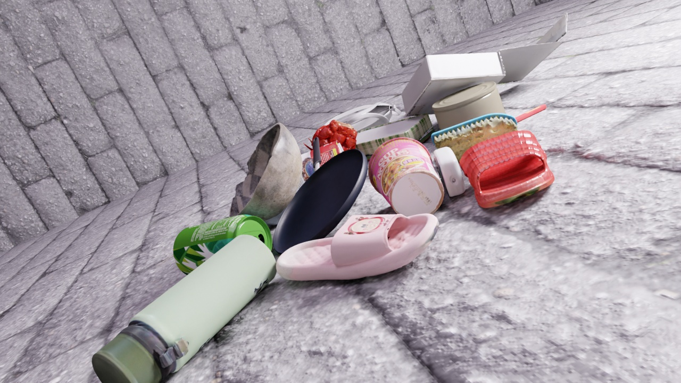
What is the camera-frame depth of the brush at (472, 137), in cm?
81.0
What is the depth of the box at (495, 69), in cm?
105.0
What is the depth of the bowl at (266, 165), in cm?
81.4
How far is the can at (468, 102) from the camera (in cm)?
93.5
